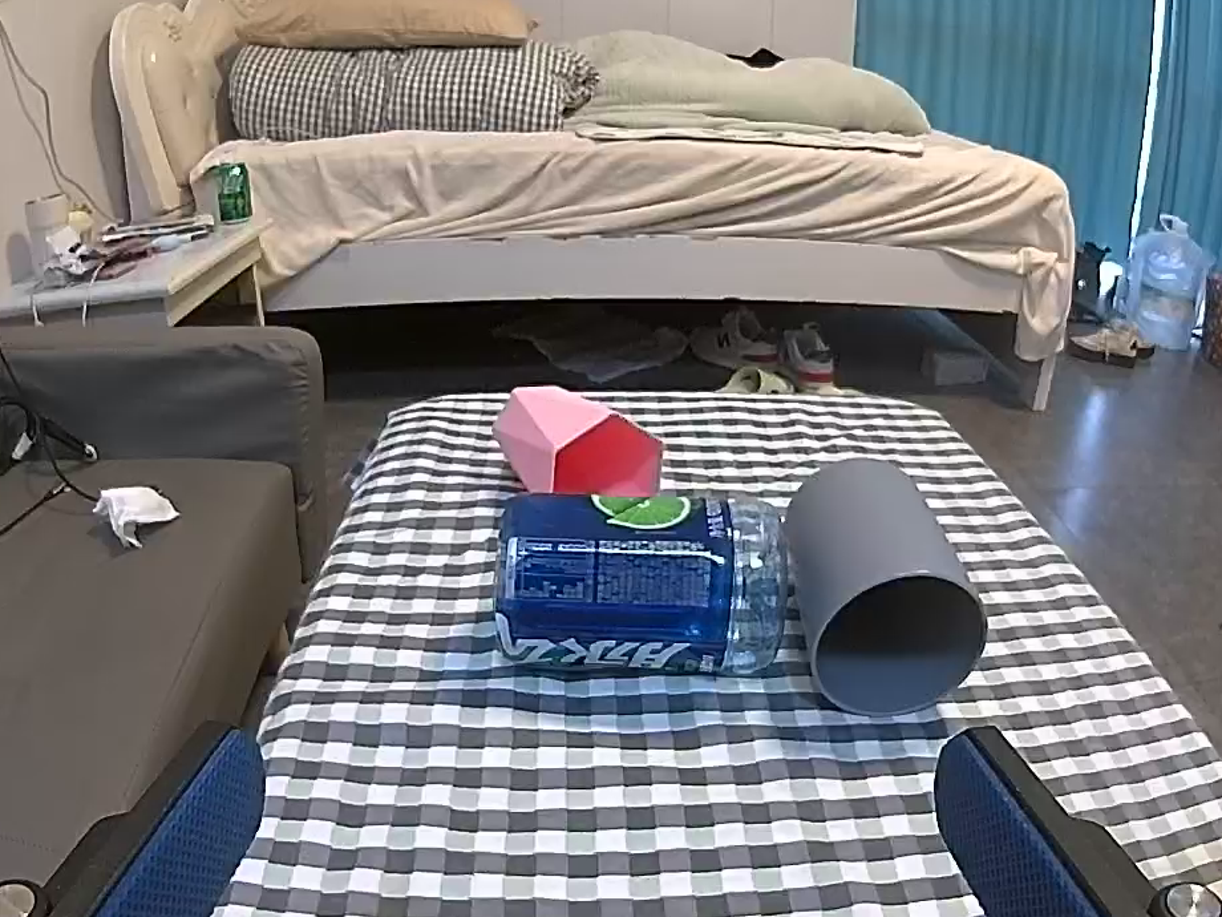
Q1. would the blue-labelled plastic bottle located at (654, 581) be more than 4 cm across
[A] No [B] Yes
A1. B

